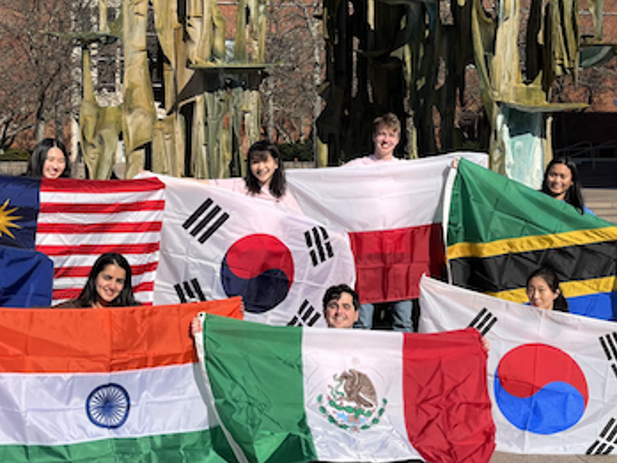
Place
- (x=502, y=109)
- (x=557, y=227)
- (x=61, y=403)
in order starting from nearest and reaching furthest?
(x=61, y=403) → (x=557, y=227) → (x=502, y=109)

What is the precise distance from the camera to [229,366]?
5359 mm

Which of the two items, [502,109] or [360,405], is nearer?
[360,405]

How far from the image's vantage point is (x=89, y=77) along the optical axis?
15323mm

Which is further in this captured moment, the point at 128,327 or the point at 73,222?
the point at 73,222

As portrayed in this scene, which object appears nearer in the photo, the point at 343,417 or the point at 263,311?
the point at 343,417

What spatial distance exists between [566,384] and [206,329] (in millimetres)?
2090

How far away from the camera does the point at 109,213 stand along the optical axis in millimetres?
7216

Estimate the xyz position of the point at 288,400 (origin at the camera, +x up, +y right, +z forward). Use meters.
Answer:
(-0.86, -0.11, 5.36)

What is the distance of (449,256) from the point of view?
7.33 metres

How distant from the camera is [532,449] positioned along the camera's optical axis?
5880 mm

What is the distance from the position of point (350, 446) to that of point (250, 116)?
10.4 metres

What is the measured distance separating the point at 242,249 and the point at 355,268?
37.3 inches

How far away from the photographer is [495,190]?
23.6 feet

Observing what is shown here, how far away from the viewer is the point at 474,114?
4905 cm

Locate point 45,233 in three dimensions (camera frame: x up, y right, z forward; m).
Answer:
(-0.01, -1.87, 7.30)

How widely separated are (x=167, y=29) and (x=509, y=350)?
1006 centimetres

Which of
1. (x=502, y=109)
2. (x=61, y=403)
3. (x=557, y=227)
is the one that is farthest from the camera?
(x=502, y=109)

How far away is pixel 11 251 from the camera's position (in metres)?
5.64

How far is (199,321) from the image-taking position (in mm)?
5386

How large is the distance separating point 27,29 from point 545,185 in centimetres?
2426

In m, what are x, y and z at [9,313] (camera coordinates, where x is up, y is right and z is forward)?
(-0.41, -1.50, 5.18)

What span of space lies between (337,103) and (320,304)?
423 inches
